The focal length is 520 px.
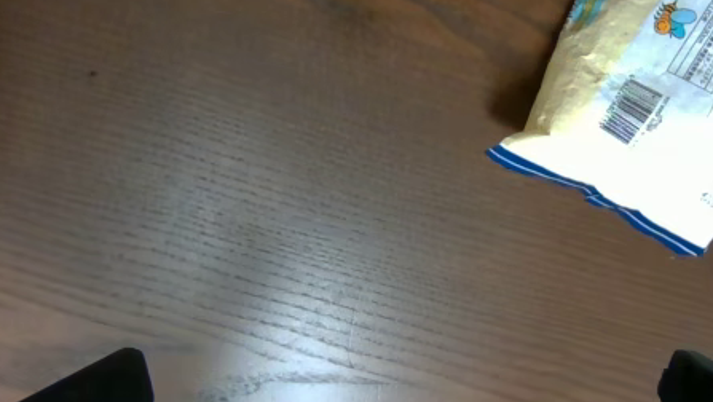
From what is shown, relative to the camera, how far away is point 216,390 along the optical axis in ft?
0.955

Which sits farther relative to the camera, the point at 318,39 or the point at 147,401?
the point at 318,39

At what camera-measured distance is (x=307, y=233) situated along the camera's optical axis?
0.864ft

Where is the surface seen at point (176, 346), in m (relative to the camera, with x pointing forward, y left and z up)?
(0.282, 0.094, -0.077)

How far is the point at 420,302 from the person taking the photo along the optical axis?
277 millimetres

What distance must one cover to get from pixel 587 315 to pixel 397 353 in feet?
0.357

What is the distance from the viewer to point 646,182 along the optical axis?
21.3 cm

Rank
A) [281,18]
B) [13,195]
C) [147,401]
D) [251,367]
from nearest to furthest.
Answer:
[147,401] < [281,18] < [13,195] < [251,367]

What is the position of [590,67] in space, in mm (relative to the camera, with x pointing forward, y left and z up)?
(211, -100, 57)

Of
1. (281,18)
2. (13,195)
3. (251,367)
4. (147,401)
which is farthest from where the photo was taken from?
(251,367)

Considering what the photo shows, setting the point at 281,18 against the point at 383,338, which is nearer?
the point at 281,18

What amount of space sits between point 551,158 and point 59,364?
26.9 cm

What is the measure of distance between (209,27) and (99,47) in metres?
0.048

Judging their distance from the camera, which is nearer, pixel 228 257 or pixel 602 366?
pixel 228 257

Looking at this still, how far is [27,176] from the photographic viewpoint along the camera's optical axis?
0.829 feet

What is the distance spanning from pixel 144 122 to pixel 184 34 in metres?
0.044

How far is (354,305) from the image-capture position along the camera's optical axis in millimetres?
277

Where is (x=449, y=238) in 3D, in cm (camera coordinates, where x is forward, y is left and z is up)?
(26.5, -4.8, -1.9)

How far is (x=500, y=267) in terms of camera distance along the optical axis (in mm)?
271

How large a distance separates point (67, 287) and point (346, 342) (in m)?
0.143

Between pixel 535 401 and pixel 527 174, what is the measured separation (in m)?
0.141

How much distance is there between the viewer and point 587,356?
29.0cm

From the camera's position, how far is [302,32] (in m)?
0.233
